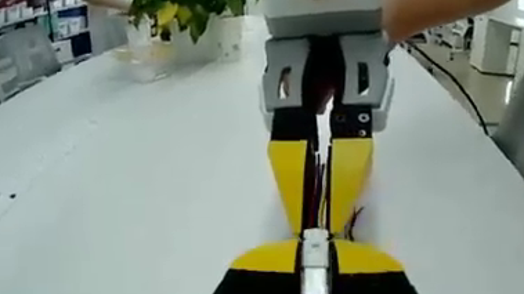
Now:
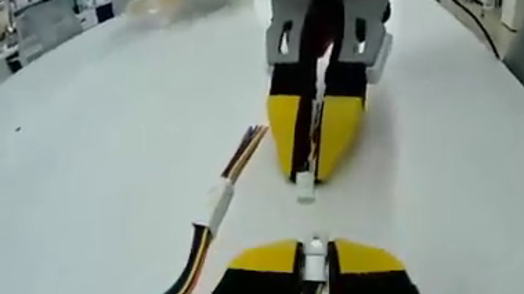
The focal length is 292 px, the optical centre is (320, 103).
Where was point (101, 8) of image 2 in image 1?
[76, 39]
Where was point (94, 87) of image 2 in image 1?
[92, 152]
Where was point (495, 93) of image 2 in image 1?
[487, 173]
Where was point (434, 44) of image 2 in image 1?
[427, 121]
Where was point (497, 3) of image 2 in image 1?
[466, 45]
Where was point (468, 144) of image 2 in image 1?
[469, 228]
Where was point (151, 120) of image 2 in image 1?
[171, 207]
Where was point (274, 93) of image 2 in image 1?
moved
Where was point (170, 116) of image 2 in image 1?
[191, 204]
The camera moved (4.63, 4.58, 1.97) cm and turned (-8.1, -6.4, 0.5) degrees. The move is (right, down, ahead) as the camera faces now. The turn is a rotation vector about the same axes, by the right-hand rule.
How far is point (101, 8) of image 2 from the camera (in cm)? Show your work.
Same point in image 1: (76, 39)
Lens distortion: too large to triangulate
Estimated depth ≈ 388.7 cm
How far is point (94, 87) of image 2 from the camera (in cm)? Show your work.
Same point in image 1: (92, 152)
Lens distortion: too large to triangulate
Estimated depth ≈ 32.1 cm
